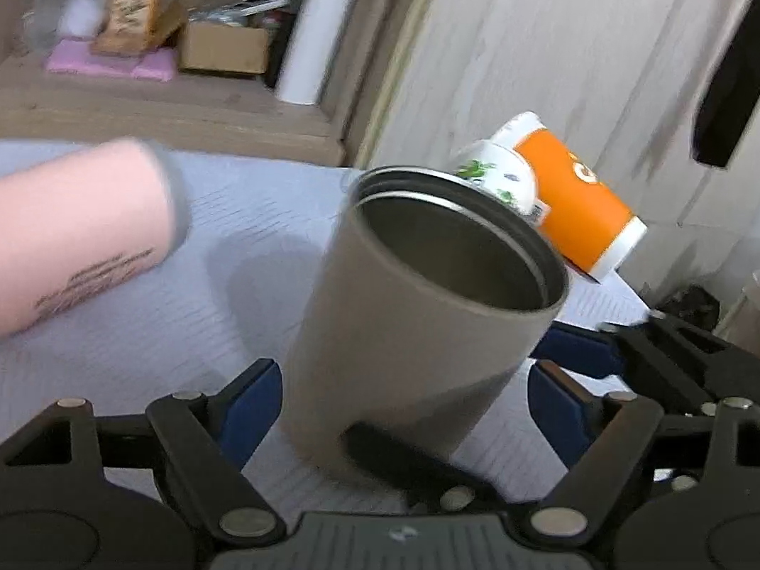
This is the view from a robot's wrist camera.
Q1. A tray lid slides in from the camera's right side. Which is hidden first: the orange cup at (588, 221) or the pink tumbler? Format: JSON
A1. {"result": "the orange cup"}

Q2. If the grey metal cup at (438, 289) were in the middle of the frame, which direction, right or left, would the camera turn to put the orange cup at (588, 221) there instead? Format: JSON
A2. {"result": "right"}

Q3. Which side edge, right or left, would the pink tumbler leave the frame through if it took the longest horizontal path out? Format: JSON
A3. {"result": "right"}

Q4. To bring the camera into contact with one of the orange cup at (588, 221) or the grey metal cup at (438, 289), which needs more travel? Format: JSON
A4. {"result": "the orange cup"}

